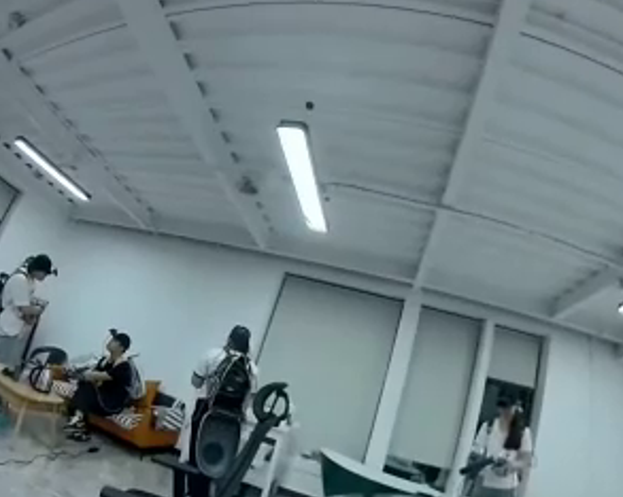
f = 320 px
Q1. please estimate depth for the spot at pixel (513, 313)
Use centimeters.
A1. Approx. 329 centimeters

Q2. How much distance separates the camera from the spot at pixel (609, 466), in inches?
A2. Approx. 83 inches

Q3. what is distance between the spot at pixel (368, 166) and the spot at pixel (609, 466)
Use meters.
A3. Approx. 4.17 meters

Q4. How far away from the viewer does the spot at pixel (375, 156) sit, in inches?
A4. Approx. 93 inches

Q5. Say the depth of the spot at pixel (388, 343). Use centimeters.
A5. Approx. 345 centimeters

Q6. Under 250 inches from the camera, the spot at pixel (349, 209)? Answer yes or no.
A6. Yes

